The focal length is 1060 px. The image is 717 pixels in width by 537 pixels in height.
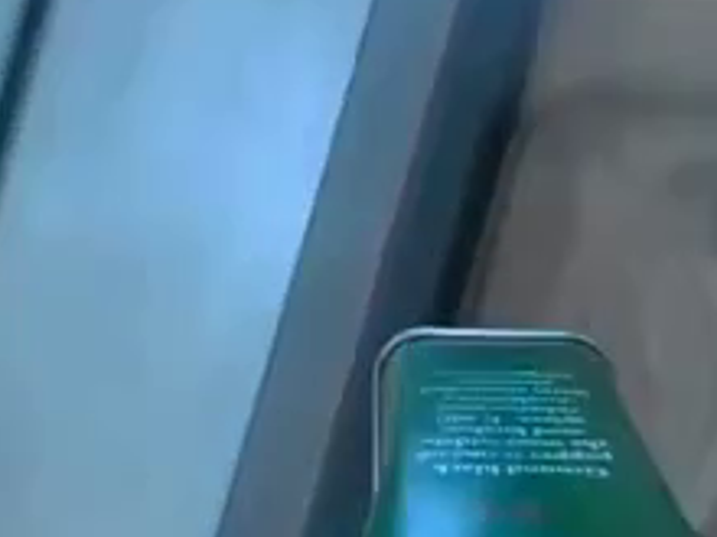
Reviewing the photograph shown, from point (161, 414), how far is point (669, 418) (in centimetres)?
123.9

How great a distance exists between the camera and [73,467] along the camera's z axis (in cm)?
149.8

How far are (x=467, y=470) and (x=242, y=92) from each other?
4.857 ft

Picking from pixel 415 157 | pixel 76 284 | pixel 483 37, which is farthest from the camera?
pixel 76 284

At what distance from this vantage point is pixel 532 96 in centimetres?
32.0

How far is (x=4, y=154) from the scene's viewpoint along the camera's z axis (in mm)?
1728

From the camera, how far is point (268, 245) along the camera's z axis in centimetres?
144.9

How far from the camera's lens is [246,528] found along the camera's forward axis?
242 mm

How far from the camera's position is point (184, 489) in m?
1.402

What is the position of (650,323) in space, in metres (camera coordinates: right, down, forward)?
(0.080, 0.015, 0.286)

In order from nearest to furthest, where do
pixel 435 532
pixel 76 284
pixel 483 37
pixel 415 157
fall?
pixel 435 532, pixel 415 157, pixel 483 37, pixel 76 284

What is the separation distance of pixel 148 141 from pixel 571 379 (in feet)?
5.021

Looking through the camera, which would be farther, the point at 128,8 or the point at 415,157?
the point at 128,8

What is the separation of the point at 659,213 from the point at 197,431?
118.7cm

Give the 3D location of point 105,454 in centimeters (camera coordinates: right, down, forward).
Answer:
(-35.1, 26.1, 147.9)

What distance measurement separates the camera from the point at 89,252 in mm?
1591

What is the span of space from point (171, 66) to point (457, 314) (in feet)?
4.479

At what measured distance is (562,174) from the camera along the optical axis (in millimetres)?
310

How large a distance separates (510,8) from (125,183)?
133.4cm

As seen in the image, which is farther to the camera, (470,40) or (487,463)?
(470,40)

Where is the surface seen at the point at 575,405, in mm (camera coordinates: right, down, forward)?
(21, 13, 101)

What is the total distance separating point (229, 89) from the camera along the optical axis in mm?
1545

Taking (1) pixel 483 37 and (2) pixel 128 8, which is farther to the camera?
(2) pixel 128 8
